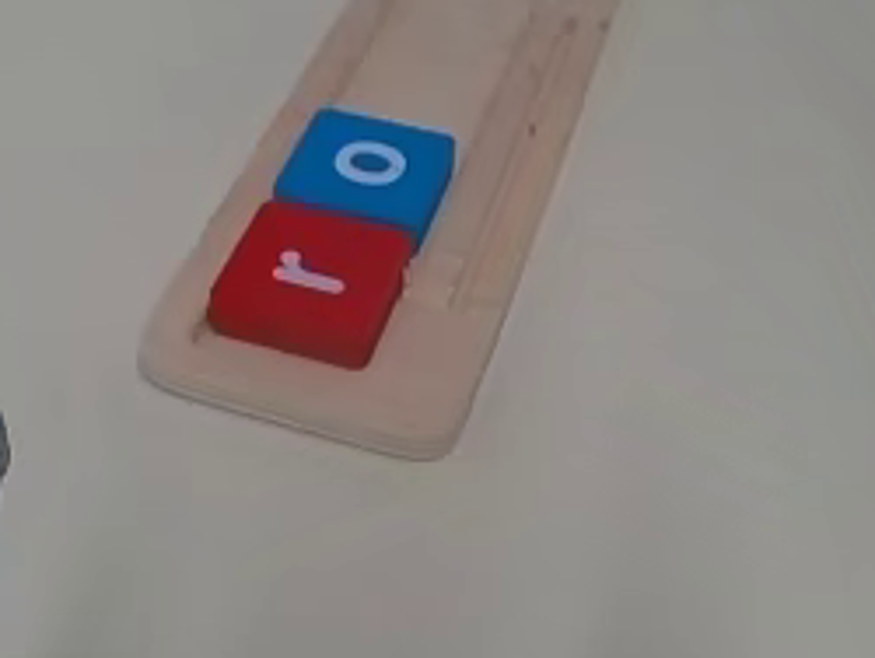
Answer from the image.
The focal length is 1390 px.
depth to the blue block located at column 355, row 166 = 24.6 cm
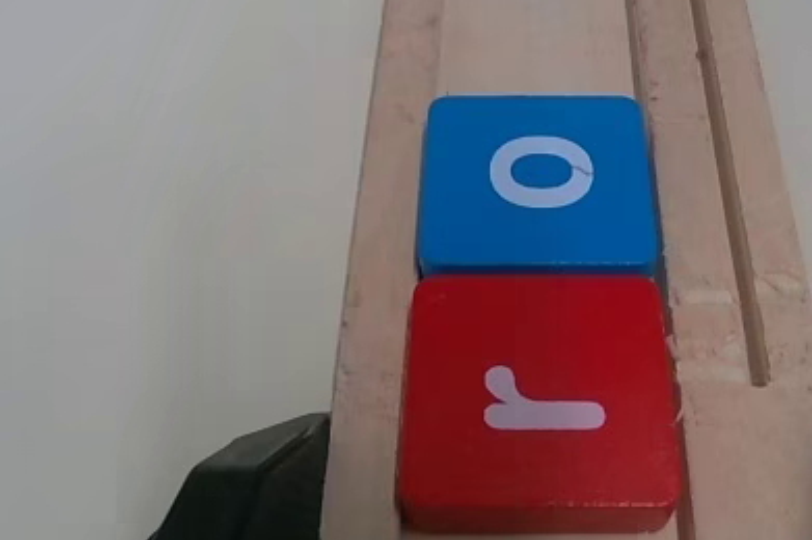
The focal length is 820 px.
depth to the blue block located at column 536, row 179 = 11.0 cm
